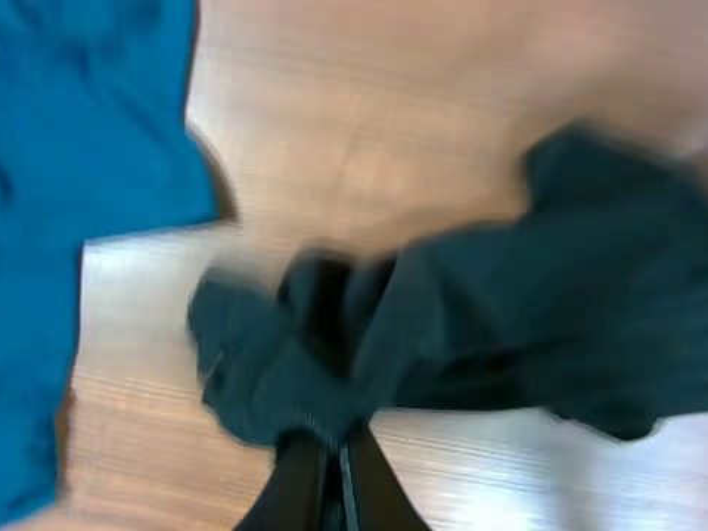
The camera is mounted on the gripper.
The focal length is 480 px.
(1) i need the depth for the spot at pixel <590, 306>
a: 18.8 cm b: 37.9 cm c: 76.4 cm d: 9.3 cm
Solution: b
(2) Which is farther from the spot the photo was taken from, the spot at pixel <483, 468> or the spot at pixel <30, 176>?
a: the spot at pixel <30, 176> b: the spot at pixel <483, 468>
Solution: b
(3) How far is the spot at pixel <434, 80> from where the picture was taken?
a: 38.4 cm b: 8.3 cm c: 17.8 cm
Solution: a
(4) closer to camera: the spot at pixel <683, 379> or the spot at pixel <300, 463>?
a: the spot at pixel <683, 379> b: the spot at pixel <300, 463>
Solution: b
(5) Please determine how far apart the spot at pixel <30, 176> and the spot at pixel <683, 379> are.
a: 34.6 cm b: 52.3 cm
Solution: b
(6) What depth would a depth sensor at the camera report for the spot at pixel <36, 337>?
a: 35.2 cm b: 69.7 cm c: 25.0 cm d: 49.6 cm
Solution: a
